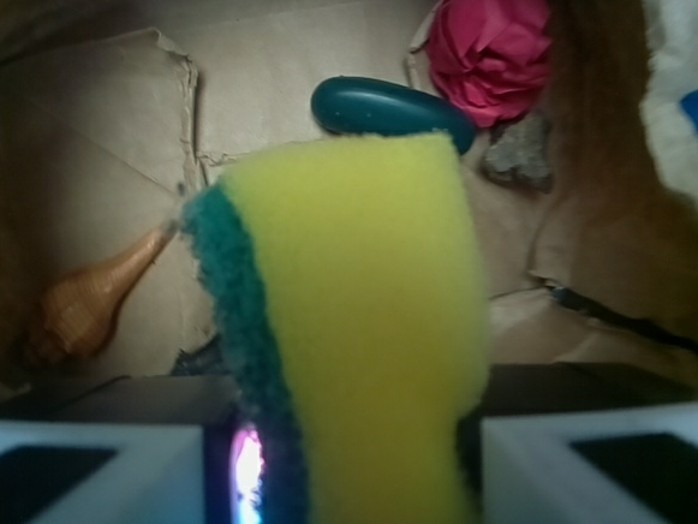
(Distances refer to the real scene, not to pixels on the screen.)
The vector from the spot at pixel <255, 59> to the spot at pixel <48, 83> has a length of 0.091 meters.
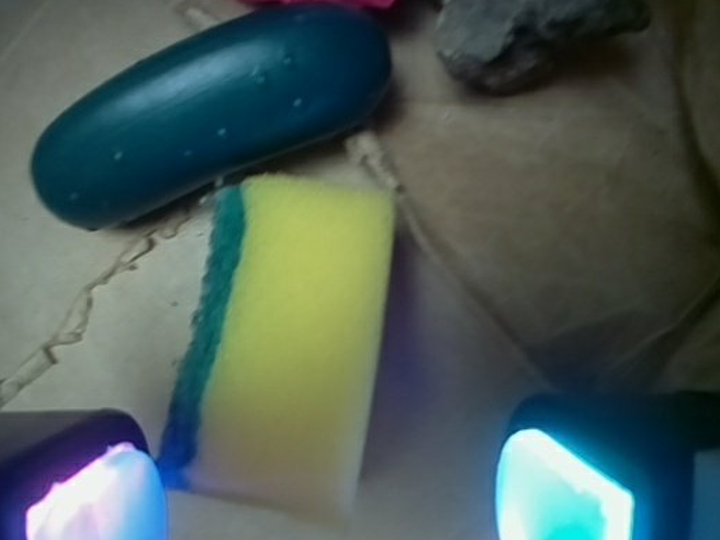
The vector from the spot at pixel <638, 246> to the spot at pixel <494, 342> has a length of 0.034 meters.
